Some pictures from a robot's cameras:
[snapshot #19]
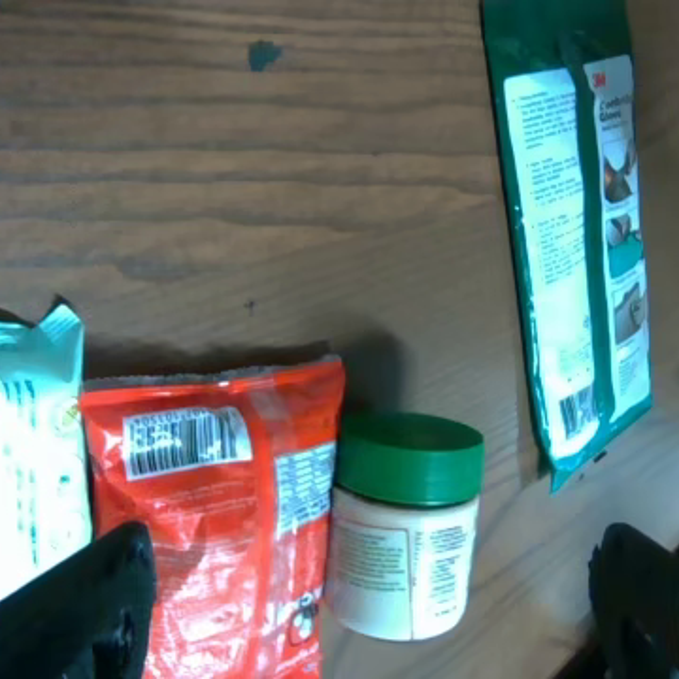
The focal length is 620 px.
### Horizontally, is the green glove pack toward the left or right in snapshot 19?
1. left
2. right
2

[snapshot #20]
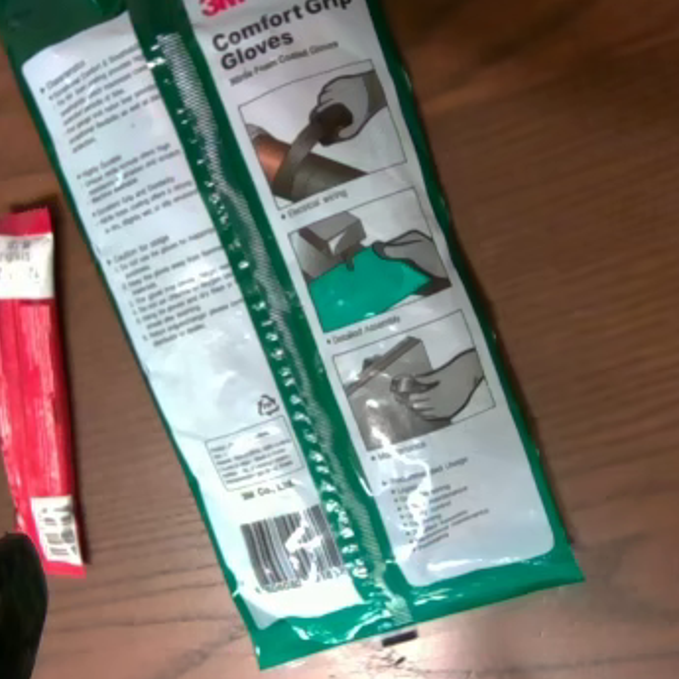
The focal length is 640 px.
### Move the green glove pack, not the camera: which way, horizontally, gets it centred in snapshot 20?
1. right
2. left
1

